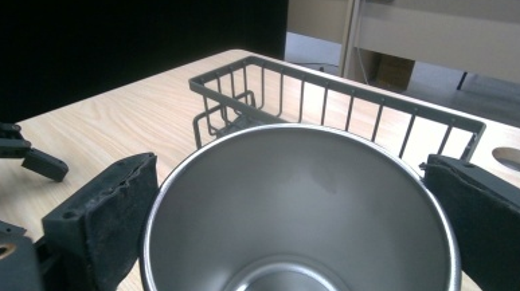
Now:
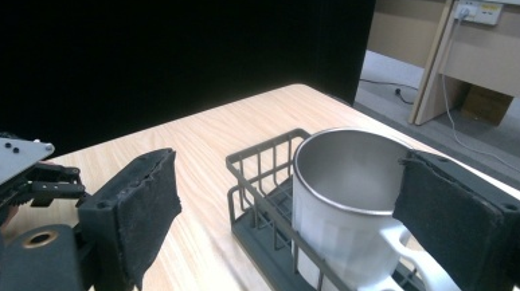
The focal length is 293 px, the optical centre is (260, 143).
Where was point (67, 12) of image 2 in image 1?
out of view
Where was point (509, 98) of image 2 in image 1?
[411, 64]
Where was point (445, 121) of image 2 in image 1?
hidden
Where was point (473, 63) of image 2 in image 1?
[380, 35]
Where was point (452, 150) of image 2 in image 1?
hidden
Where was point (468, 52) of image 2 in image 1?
[375, 25]
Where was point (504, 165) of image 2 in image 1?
hidden
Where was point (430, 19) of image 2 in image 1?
out of view
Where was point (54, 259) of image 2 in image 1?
on the gripper
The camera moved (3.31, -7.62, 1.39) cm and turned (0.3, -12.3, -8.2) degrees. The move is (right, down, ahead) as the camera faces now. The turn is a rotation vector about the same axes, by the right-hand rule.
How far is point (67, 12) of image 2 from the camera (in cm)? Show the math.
Same point in image 1: out of view, so can't triangulate
Depth by eye ≈ 55.9 cm
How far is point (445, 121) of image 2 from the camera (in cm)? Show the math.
Same point in image 1: hidden, so can't triangulate
Depth by eye ≈ 178.3 cm
